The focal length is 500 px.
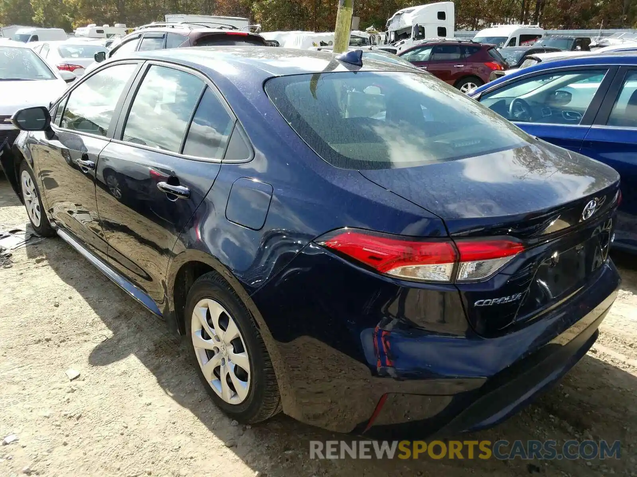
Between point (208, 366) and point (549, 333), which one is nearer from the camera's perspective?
point (549, 333)

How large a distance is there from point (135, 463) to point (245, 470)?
477 millimetres

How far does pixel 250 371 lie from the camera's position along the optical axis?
206 centimetres

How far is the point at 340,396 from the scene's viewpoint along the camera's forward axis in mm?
1766

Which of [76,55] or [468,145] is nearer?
[468,145]

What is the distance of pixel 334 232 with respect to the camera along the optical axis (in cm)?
168

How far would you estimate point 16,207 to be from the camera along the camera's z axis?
542cm

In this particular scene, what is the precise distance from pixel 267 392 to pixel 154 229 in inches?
39.6

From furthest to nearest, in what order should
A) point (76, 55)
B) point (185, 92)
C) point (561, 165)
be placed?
point (76, 55) → point (185, 92) → point (561, 165)

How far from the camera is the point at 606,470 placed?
6.76ft

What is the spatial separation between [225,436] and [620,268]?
3240 mm

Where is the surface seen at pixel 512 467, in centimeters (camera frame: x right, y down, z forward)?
(81, 96, 209)

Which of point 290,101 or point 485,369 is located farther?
point 290,101

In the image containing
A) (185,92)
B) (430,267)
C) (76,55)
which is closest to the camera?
(430,267)

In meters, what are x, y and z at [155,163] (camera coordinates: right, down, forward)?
(-0.80, -0.37, 2.46)

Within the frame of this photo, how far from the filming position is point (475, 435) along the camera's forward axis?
2.24 metres

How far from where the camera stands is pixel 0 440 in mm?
2240

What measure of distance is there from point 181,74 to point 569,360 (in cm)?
223

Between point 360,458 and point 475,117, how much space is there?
173 centimetres

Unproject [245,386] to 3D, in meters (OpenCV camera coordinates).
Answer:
(-0.31, 0.63, 2.14)

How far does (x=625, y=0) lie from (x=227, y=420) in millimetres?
41975

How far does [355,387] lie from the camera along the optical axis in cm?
170

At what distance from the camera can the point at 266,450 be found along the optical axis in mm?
2182
